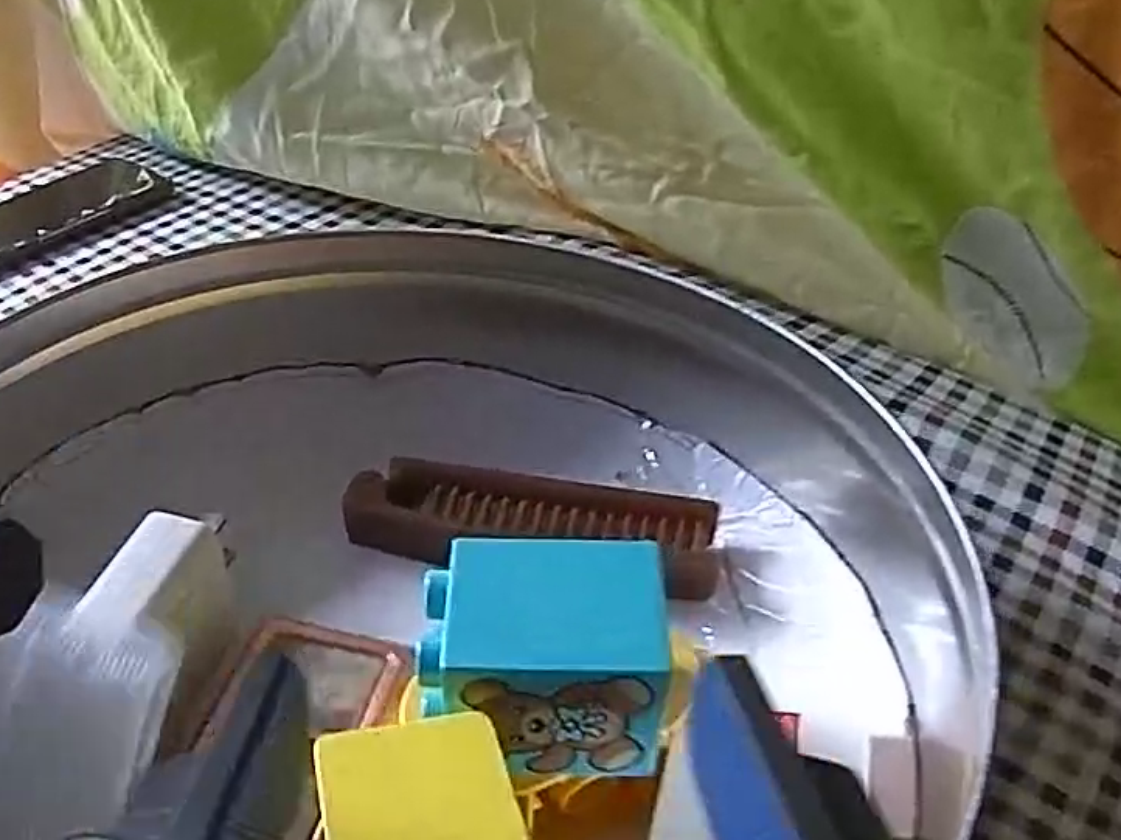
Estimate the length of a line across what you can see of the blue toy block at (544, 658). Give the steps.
Physical span ≈ 4.5 cm
Edges: (544, 539), (544, 781)
Span in pixels = 781 − 539 = 242 px
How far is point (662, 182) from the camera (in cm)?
37.6
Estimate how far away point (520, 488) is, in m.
0.257
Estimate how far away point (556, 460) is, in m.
0.287
